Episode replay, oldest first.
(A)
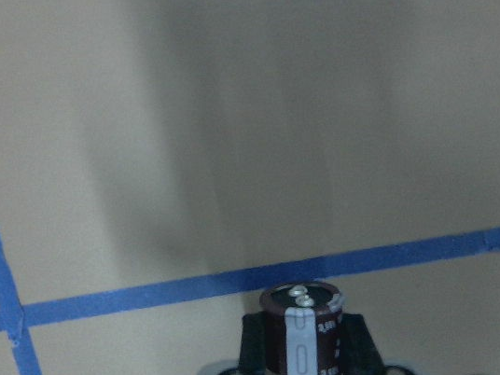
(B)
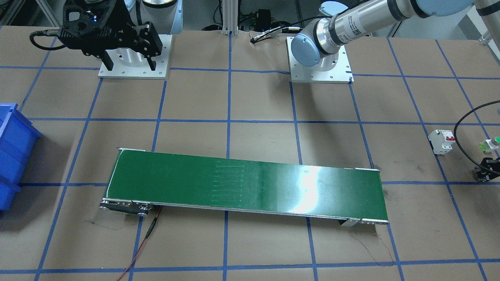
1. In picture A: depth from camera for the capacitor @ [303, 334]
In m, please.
about 0.143 m
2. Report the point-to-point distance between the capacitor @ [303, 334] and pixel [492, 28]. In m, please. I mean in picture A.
about 0.133 m
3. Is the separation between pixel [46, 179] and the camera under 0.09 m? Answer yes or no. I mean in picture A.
no
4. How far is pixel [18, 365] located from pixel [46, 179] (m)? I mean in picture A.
about 0.087 m
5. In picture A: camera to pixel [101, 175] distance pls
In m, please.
about 0.181 m
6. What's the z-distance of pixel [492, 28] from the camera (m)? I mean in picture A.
about 0.159 m
